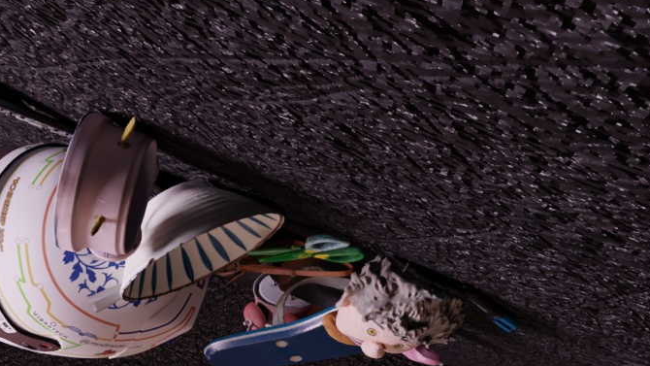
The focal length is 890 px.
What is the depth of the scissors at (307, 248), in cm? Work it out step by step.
Edges: (247, 253), (363, 253)
Real span across the view ≈ 11.6 cm
Span in the image = 363 - 247 = 116 px
Depth = focal length * real span / span in the image = 890 * 11.6 / 116 = 89.0 cm
